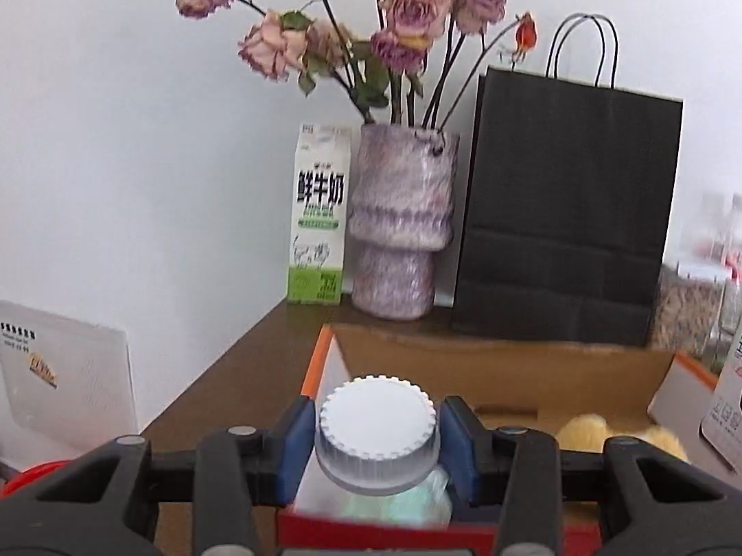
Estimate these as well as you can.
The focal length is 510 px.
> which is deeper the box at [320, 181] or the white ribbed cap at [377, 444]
the box
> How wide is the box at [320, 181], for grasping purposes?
68 mm
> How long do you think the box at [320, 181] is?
231 mm
